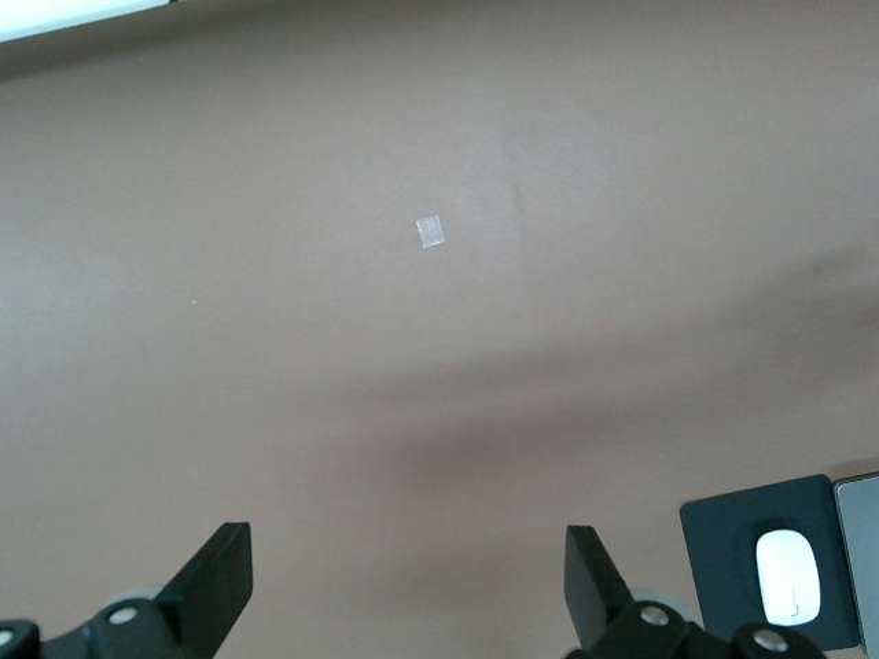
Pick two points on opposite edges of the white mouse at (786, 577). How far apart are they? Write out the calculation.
Physical size ~ 6.2 cm
Endpoints: (758, 581), (817, 573)
Apparent size = sqrt((817 - 758)**2 + (581 - 573)**2) = 60 px
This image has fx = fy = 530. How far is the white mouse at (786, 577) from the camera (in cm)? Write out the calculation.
Depth = focal length * physical size / apparent size = 530 * 6.2 / 60 = 54.8 cm
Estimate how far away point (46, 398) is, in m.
0.628
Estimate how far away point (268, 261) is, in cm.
58.8
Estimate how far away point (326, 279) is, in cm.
58.5
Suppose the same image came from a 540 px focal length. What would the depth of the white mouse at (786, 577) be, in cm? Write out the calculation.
Depth = focal length * physical size / apparent size = 540 * 6.2 / 60 = 55.8 cm
